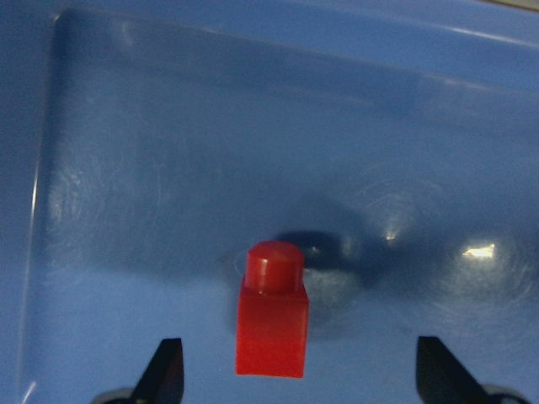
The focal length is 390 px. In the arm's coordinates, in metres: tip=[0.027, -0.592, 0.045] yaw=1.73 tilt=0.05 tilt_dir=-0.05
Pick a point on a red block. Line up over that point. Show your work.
Red block: pixel (274, 302)
Spot straight below the gripper: (300, 334)
Offset right in the image: about -0.012 m
Offset up in the image: about 0.014 m
Image right, in the arm's axes = (cos(yaw), sin(yaw)) = (cos(1.73), sin(1.73)) = (-0.159, 0.987)
Image up, in the arm's axes = (-sin(yaw), cos(yaw)) = (-0.987, -0.159)
Move = offset right * image right + offset up * image up = -0.012 * (-0.159, 0.987) + 0.014 * (-0.987, -0.159) = (-0.012, -0.014) m
Target = tip + move = (0.027, -0.592) + (-0.012, -0.014) = (0.015, -0.606) m
Distance to move = sqrt((-0.012)^2 + (-0.014)^2) = 0.018 m
Already lined up (within 0.02 m)? 0.018 < 0.02, so yes
